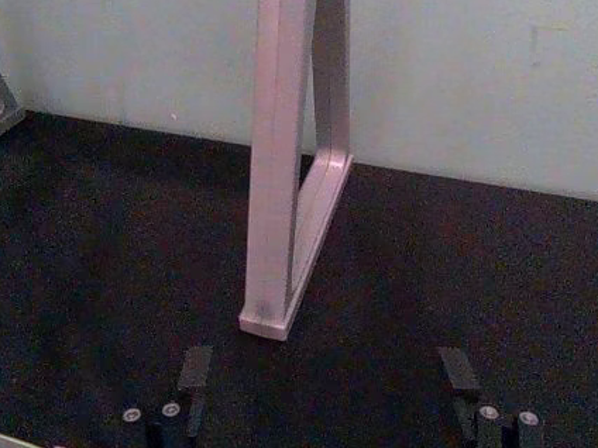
Query: Which is the more faraway one, the spot at (491, 282) or the spot at (518, 150)? Tell me briefly.
Result: The spot at (518, 150) is deeper.
Query: More than 800 millimeters between the camera and the spot at (137, 127)?
Result: No
Query: Using depth, how far is the spot at (43, 433) from the spot at (375, 216) in millimetres? Tell me briefly.
Result: About 221 millimeters, straight-line.
Query: The spot at (439, 431) nearer to the lens than the spot at (375, 216)?
Result: Yes
Query: How much farther from the viewer is the spot at (240, 110) than the spot at (43, 433) in millimetres? Tell me briefly.
Result: Depth difference is 176 millimeters.
Query: Please determine how far apart the spot at (518, 150) and the spot at (439, 431) are. In millimetres, please. Tell me briefly.
Result: The distance is about 210 millimeters.
